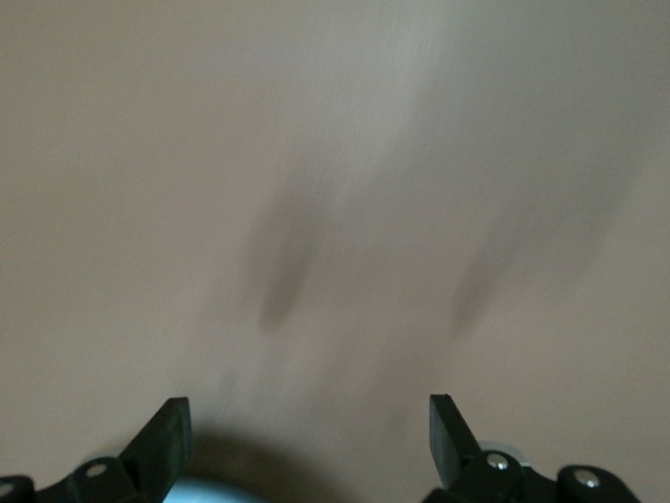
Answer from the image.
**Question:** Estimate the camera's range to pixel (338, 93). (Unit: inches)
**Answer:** 7.6 inches

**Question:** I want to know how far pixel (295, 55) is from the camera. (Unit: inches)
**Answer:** 7.6 inches

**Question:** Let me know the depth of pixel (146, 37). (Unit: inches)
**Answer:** 7.8 inches

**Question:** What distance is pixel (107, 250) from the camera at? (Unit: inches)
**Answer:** 8.2 inches

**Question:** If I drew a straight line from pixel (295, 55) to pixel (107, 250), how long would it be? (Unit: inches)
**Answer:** 5.4 inches

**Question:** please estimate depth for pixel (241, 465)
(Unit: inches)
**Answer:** 8.3 inches

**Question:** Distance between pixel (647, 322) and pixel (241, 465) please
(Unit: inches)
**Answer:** 8.4 inches

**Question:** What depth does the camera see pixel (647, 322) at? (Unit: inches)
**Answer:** 7.5 inches

